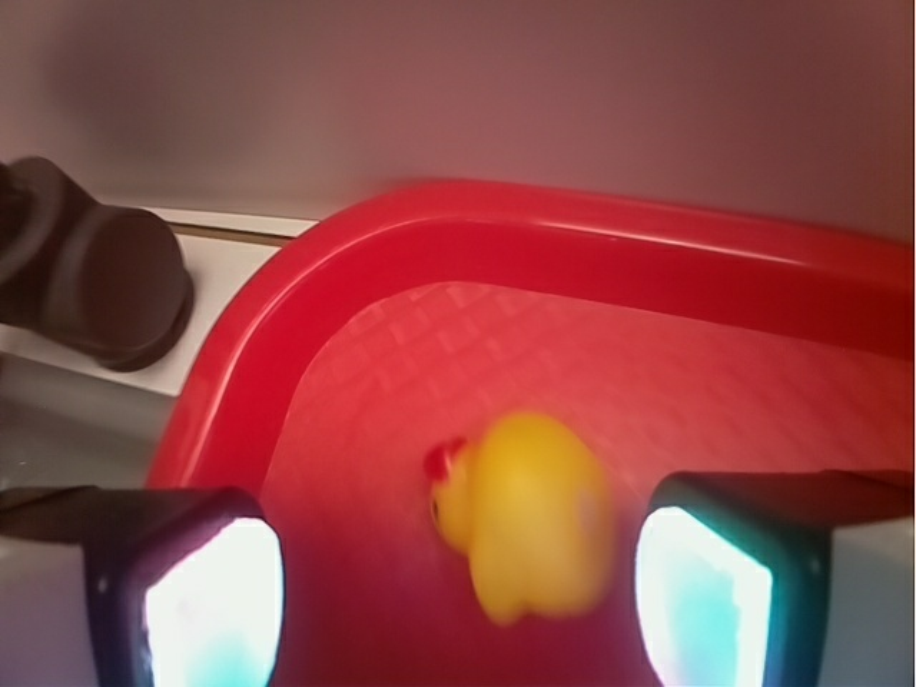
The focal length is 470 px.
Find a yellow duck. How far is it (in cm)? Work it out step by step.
Pixel: (523, 501)
Edges: (489, 429), (571, 614)
Apparent span = sqrt((571 - 489)**2 + (614 - 429)**2) = 202 px
True span ~ 3.1 cm
Distance from the camera = focal length * true span / apparent span = 470 * 3.1 / 202 = 7.2 cm
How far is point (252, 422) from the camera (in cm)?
10.3
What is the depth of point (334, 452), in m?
0.107
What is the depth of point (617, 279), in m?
0.106
